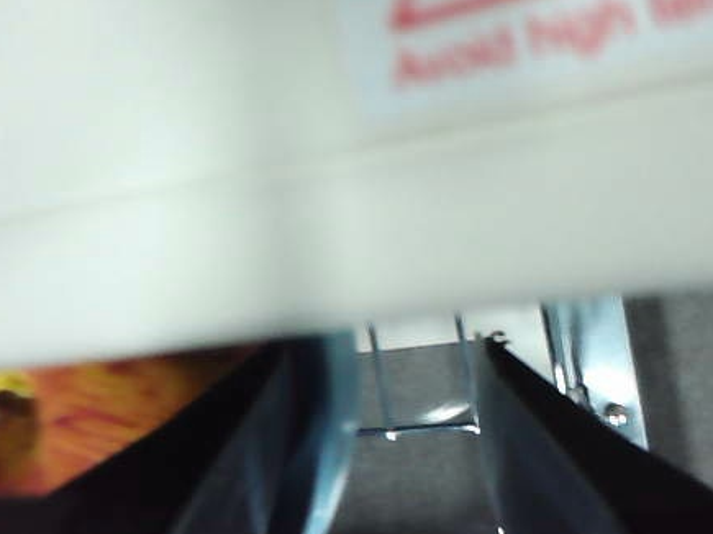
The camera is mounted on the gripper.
[INFO] which farther the surface at (x=249, y=425) vs the surface at (x=145, y=425): the surface at (x=145, y=425)
[INFO] the surface at (x=212, y=479) depth from viewpoint: 89 millimetres
[INFO] depth of the surface at (x=259, y=369): 116 millimetres
[INFO] farther target (the surface at (x=705, y=492), the surface at (x=663, y=4)): the surface at (x=705, y=492)
[INFO] lens-to-surface at (x=700, y=223) distance: 41 millimetres
[INFO] true distance the surface at (x=705, y=492) to the surface at (x=259, y=369): 64 millimetres
